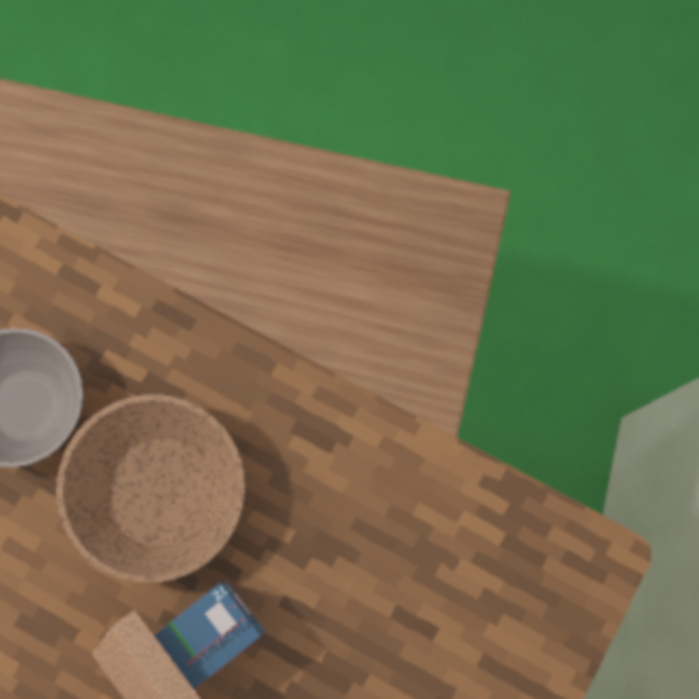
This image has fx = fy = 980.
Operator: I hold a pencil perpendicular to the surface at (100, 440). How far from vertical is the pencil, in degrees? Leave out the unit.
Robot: 62
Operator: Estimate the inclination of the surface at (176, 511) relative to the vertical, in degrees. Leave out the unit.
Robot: 90
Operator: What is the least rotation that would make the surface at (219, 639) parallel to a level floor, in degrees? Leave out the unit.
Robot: 0
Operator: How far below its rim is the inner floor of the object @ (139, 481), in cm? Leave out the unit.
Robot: 4.1
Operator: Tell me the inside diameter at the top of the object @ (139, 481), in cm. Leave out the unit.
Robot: 12.2
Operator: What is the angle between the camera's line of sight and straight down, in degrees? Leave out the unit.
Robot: 13
